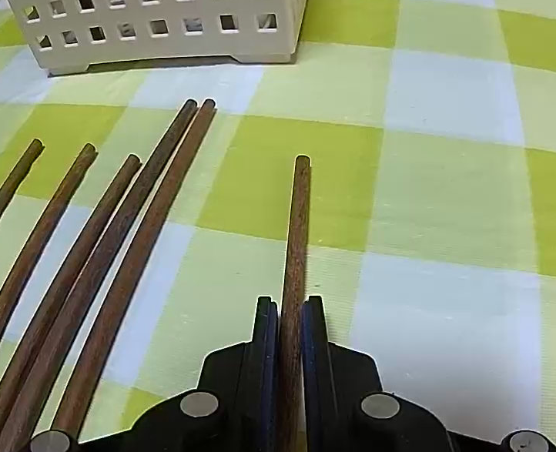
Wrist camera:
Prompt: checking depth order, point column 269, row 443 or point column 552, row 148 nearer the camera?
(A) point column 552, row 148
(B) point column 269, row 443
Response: B

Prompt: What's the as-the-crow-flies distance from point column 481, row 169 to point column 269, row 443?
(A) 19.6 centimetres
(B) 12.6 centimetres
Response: B

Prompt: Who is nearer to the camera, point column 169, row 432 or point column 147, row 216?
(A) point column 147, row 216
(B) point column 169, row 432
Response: B

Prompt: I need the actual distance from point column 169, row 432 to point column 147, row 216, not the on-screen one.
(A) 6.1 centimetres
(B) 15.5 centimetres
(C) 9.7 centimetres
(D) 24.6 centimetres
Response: C

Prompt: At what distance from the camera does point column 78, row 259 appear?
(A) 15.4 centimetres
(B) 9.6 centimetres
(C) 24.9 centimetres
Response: A

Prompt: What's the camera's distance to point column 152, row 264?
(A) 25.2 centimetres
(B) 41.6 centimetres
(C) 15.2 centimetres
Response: C

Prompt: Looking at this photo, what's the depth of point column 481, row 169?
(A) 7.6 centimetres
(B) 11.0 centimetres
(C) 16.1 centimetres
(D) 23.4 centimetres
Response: C

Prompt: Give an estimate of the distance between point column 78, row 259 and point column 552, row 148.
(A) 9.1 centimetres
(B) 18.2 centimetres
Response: B

